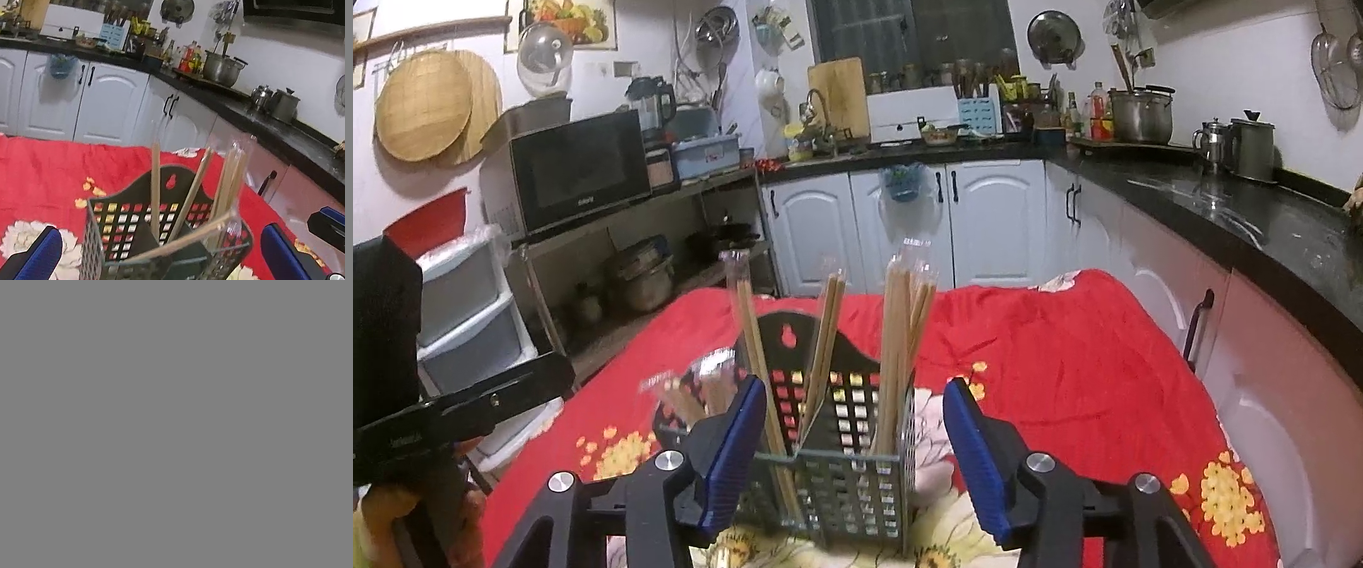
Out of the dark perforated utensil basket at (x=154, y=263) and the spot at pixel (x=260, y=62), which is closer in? dark perforated utensil basket at (x=154, y=263)
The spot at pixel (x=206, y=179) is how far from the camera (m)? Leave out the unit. 0.597
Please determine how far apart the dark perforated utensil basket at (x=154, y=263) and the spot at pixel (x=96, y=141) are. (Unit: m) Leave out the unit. 1.583
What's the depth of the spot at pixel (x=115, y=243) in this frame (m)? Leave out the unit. 0.252
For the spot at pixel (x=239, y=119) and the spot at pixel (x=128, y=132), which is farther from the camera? spot at pixel (x=128, y=132)
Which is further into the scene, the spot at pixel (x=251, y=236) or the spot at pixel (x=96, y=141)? spot at pixel (x=96, y=141)
